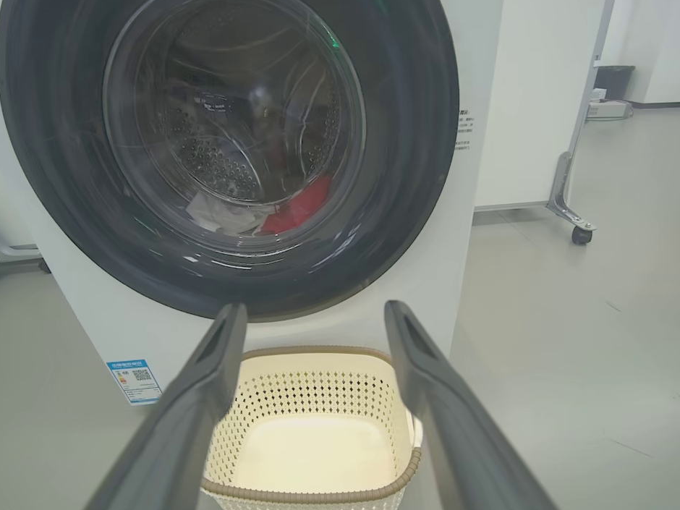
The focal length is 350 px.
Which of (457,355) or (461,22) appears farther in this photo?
(457,355)

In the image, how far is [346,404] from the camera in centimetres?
58.5

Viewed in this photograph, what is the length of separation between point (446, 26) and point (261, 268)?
0.33 meters

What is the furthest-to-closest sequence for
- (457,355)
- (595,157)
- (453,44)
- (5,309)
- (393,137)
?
(595,157) → (5,309) → (457,355) → (393,137) → (453,44)

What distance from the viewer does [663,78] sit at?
2540 mm

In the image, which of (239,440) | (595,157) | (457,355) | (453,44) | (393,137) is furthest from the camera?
(595,157)

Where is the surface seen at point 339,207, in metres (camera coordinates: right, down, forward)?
(-0.001, -0.062, 0.479)

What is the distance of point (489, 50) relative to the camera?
404 millimetres

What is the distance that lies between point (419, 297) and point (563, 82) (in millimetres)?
843

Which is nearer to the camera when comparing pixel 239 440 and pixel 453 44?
pixel 453 44

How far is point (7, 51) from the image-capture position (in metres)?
0.31

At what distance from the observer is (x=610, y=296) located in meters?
0.87

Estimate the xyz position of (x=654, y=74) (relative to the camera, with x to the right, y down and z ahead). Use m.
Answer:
(2.133, -1.225, 2.524)

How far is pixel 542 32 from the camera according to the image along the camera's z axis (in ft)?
3.06

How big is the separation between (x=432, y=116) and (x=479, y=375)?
0.50m

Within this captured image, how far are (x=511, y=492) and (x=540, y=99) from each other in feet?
3.89

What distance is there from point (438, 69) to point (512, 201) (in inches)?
36.38

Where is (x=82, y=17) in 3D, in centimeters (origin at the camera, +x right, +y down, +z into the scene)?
(-24.8, -23.1, 32.3)

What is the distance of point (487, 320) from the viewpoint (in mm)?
815

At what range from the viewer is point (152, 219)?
445 millimetres

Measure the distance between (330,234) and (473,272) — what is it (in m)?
0.63

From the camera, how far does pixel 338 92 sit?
1.381ft

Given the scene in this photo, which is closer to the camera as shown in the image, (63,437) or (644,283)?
(63,437)
